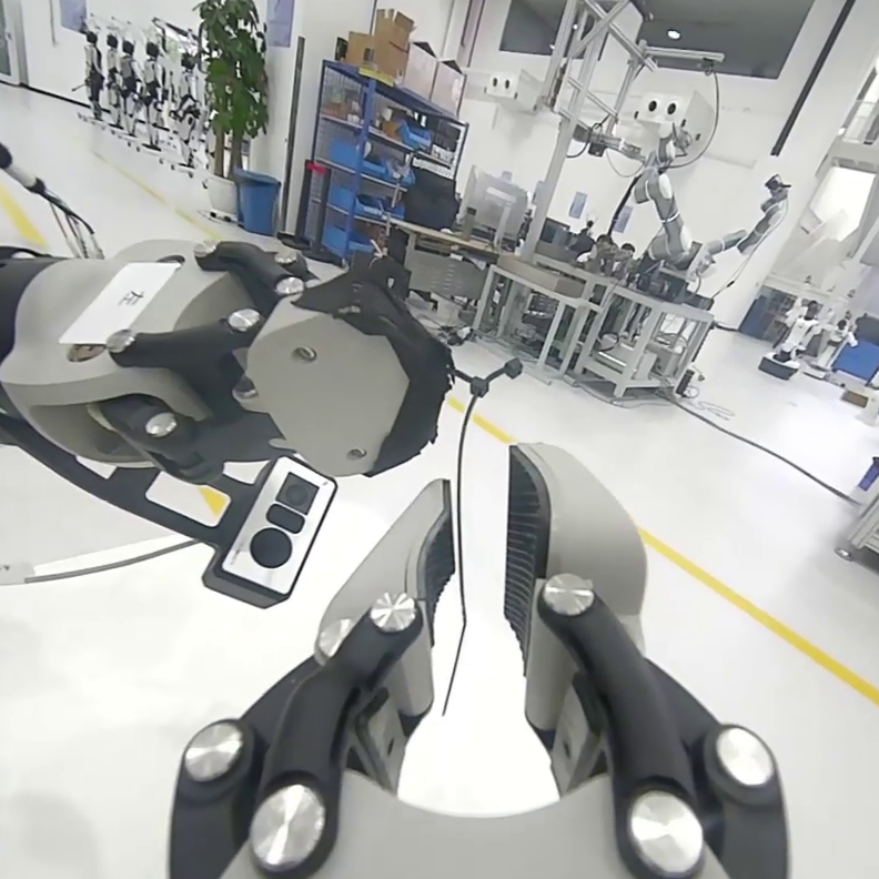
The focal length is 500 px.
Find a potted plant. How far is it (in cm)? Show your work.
Location: (233, 42)
Edges: (208, 100), (266, 96)
Size in pixels = √((266 - 208)² + (100 - 96)²) = 58 px
Physical size ≈ 49.9 cm
Distance = focal length · physical size / size in pixels = 500 · 49.9 / 58 = 430.2 cm
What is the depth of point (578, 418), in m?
3.276
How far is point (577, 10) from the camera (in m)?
3.383
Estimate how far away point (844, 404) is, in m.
5.657
